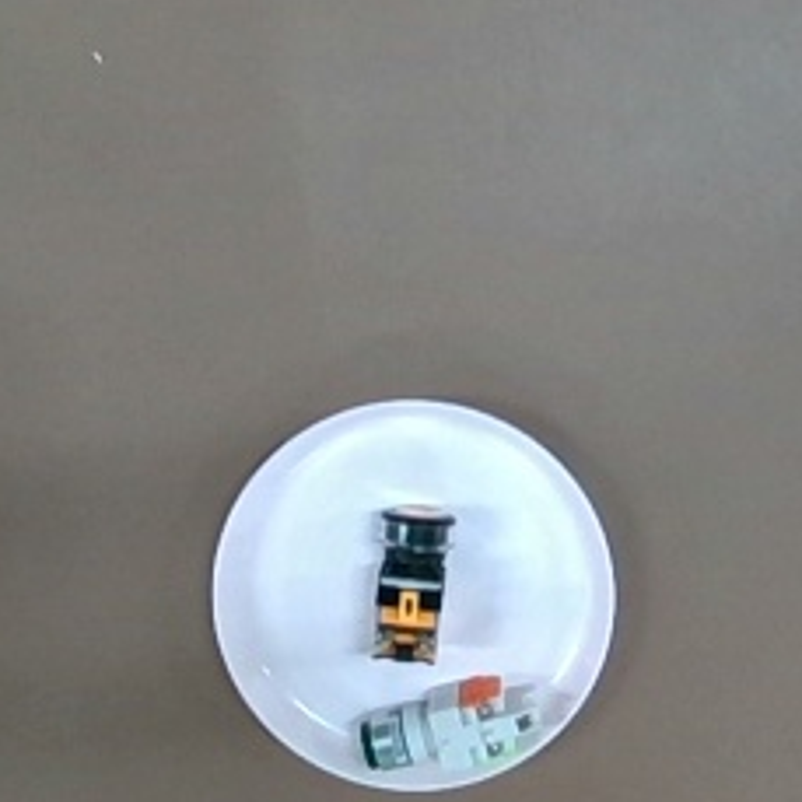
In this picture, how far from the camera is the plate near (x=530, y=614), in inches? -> ~24.9 in
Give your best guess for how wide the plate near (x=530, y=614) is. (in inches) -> ~7.2 in
